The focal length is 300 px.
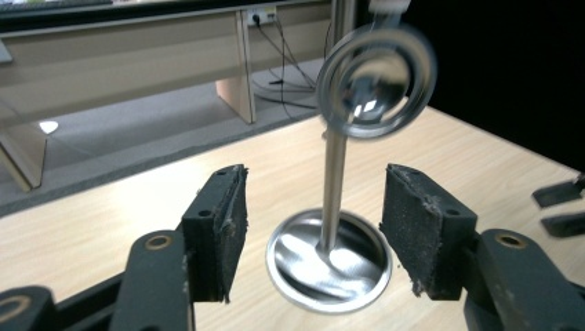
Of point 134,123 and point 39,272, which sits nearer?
point 39,272

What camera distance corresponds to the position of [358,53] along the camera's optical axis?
6.68 inches

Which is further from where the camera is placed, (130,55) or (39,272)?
(130,55)

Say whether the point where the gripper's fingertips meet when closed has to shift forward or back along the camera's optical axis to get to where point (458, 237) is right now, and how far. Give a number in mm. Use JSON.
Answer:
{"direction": "back", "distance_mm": 43}

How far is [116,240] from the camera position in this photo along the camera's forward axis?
38.6 cm

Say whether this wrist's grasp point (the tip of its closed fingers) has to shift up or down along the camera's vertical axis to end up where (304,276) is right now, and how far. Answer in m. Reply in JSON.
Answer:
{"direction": "down", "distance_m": 0.117}

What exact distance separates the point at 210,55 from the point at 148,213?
55.09 inches

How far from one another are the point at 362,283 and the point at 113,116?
224.6cm

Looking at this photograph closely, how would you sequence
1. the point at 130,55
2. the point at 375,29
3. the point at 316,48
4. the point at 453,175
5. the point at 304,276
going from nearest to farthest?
1. the point at 375,29
2. the point at 304,276
3. the point at 453,175
4. the point at 130,55
5. the point at 316,48

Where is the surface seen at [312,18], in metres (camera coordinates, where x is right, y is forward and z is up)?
(0.121, 1.832, 0.904)

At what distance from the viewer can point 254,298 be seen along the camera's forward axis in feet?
1.072

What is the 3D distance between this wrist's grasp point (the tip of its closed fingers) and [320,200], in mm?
332

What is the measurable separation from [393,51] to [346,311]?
259 mm

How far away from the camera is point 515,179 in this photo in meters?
0.482

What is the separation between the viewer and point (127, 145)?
1.791 metres

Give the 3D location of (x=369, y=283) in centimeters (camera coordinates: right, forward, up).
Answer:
(8.5, 33.3, -13.1)

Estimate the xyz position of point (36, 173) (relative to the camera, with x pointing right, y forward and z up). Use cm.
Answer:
(-129.0, 149.5, -3.7)

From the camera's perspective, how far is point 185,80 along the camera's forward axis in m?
1.623

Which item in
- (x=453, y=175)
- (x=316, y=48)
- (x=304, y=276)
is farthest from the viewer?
(x=316, y=48)

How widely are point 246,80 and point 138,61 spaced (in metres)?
0.603

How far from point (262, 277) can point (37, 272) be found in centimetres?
26.6

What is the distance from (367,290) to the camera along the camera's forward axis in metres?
0.327

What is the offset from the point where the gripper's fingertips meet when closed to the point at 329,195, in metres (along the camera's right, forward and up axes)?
(0.027, 0.189, -0.022)

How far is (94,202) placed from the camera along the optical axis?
1.450 feet

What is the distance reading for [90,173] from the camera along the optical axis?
1.578 metres

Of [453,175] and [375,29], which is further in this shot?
[453,175]

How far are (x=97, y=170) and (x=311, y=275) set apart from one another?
1.652 m
